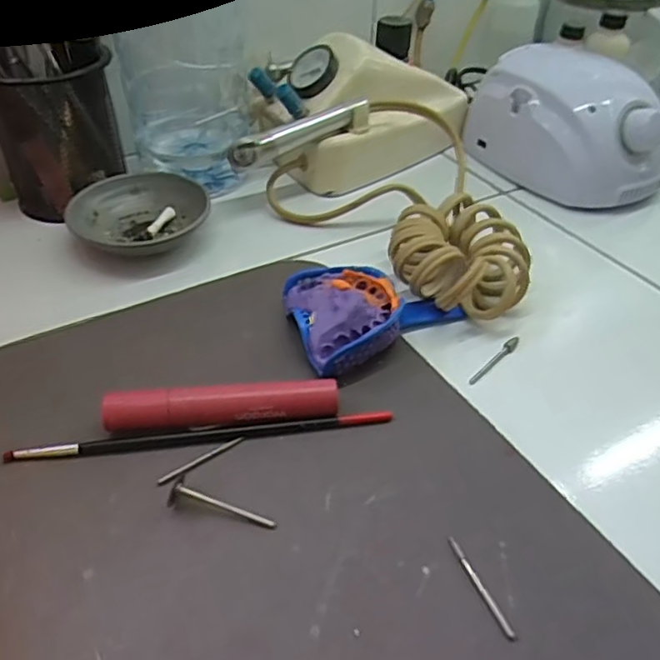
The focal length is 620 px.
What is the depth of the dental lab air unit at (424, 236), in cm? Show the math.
Edges: (257, 106), (530, 261)
Actual size across the line of sight: about 21.3 cm
Size in the image = sqrt((530 - 257)^2 + (261 - 106)^2) = 314 px
Distance = focal length * actual size / size in the image = 620 * 21.3 / 314 = 42.1 cm
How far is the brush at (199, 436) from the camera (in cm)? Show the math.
Edges: (2, 458), (393, 416)
Actual size across the line of sight: about 18.0 cm
Size in the image = sqrt((393 - 2)^2 + (458 - 416)^2) = 393 px
Distance = focal length * actual size / size in the image = 620 * 18.0 / 393 = 28.4 cm
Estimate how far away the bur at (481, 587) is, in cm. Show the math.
Edges: (448, 537), (515, 641)
Actual size across the line of sight: about 4.6 cm
Size in the image = sqrt((515 - 448)^2 + (641 - 537)^2) = 124 px
Distance = focal length * actual size / size in the image = 620 * 4.6 / 124 = 23.0 cm
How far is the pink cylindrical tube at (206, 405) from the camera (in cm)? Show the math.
Edges: (101, 413), (338, 398)
Actual size across the line of sight: about 10.9 cm
Size in the image = sqrt((338 - 101)^2 + (413 - 398)^2) = 237 px
Distance = focal length * actual size / size in the image = 620 * 10.9 / 237 = 28.5 cm
